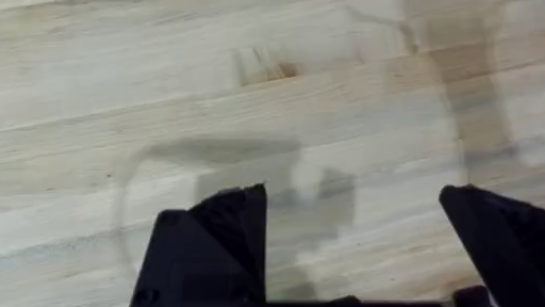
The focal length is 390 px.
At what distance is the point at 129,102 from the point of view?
466 millimetres

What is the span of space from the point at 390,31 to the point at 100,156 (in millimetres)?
396

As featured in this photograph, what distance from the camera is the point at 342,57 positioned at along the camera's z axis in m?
0.502

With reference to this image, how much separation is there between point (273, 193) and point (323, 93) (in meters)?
0.142

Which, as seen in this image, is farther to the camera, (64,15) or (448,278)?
(448,278)

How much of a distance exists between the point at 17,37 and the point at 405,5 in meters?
0.478

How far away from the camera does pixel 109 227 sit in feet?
1.505

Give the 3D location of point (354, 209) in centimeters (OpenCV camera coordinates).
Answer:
(10.6, 7.2, 49.9)

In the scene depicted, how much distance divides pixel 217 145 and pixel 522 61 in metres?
0.426

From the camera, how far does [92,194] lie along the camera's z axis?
18.01 inches

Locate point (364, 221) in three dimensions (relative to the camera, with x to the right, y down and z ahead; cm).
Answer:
(11.9, 8.7, 50.0)

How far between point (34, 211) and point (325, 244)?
353 millimetres

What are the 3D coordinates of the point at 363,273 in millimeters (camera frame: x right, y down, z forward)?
(118, 155, 498)

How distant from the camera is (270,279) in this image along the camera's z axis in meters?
0.481

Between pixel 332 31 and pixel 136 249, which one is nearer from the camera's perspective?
pixel 136 249

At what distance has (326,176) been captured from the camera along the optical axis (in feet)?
1.624

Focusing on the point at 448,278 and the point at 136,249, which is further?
the point at 448,278

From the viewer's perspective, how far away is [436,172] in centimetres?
51.5

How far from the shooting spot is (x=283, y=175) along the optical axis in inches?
19.22

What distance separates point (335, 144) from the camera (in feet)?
1.634

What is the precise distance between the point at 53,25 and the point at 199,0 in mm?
174
